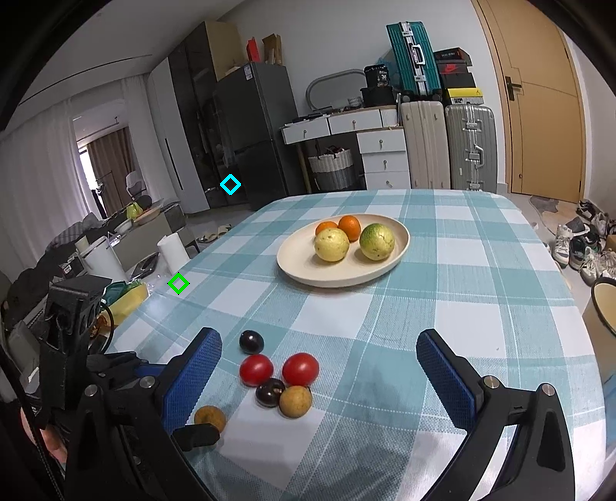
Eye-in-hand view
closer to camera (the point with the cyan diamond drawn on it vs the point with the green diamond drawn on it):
The point with the green diamond drawn on it.
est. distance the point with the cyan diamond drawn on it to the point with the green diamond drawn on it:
2.9 meters.
